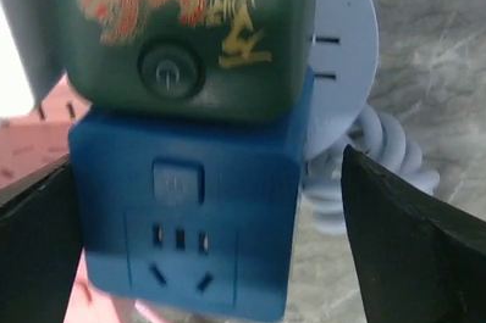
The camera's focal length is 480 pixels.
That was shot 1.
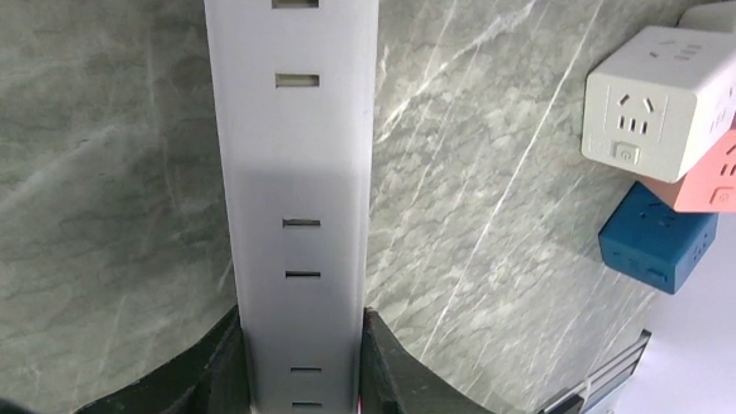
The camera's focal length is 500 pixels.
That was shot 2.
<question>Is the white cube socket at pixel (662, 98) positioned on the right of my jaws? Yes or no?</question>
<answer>Yes</answer>
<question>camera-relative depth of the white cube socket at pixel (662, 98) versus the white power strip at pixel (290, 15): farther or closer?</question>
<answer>farther</answer>
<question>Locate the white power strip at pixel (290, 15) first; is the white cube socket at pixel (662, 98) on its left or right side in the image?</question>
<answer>right</answer>
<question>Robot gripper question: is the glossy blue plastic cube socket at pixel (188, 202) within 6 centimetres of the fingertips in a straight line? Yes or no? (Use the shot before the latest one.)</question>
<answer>Yes</answer>
